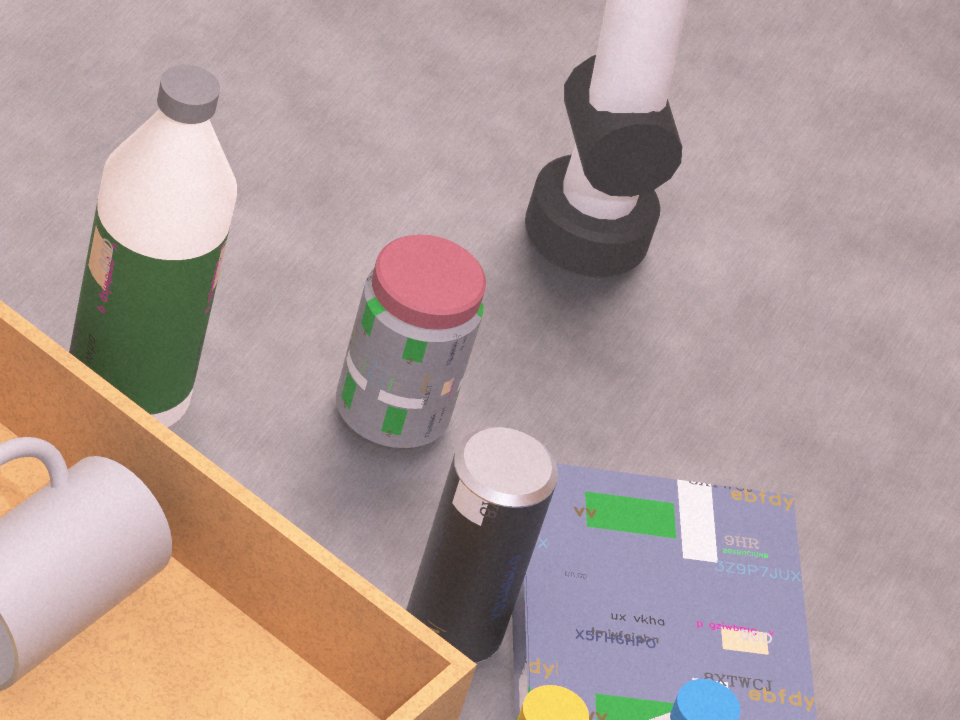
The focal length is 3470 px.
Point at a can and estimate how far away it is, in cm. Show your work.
Position in the image: (483, 538)
Endpoints: (432, 524), (530, 558)
Size in the image = √((530 − 432)² + (558 − 524)²) = 104 px
Real size ≈ 5.3 cm
Depth = focal length × real size / size in the image = 3470 × 5.3 / 104 = 176.8 cm
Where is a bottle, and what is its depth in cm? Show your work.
Position in the image: (158, 249)
Endpoints: (93, 226), (222, 255)
Size in the image = √((222 − 93)² + (255 − 226)²) = 132 px
Real size ≈ 6.8 cm
Depth = focal length × real size / size in the image = 3470 × 6.8 / 132 = 178.8 cm
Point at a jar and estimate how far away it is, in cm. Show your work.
Position in the image: (411, 341)
Endpoints: (380, 443), (442, 238)
Size in the image = √((442 − 380)² + (443 − 238)²) = 214 px
Real size ≈ 11.9 cm
Depth = focal length × real size / size in the image = 3470 × 11.9 / 214 = 193.0 cm
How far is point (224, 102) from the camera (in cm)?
207.0
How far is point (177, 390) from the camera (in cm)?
186.0
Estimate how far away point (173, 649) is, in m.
1.770
